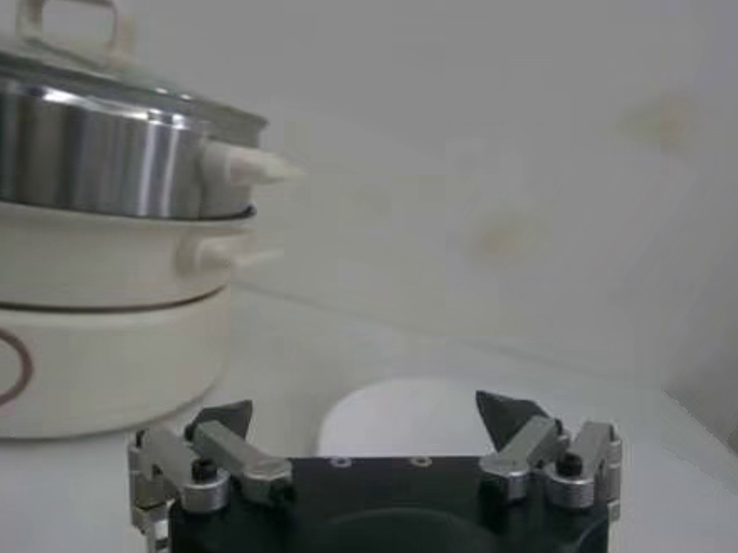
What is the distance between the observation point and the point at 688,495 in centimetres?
43.7

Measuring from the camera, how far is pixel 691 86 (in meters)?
0.653

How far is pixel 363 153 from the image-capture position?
70.3 cm

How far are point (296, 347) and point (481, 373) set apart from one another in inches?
8.30

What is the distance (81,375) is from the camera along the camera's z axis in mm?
324

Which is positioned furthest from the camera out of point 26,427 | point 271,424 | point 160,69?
point 160,69

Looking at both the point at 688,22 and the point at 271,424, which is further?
the point at 688,22

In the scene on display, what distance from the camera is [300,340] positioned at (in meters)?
0.603

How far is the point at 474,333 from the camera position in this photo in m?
0.729

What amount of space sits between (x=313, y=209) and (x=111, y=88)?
436 millimetres

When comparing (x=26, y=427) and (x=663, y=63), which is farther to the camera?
(x=663, y=63)

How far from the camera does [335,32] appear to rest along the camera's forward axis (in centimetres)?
68.8

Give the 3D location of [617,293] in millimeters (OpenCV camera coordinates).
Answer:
(310, 21, 706)

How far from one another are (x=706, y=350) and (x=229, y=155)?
0.655 meters

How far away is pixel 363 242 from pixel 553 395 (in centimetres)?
29.1

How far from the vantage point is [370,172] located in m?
0.705

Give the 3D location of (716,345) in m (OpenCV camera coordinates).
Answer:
(0.435, 0.086, 0.710)
